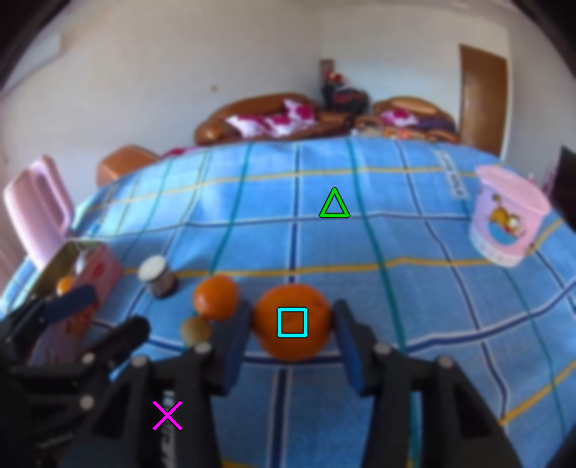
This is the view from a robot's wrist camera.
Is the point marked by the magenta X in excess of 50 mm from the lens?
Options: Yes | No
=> Yes
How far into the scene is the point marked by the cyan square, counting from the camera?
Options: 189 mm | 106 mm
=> 106 mm
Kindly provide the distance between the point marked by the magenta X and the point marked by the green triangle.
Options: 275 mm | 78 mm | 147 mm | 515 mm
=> 275 mm
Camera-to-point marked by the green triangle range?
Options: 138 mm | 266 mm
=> 266 mm
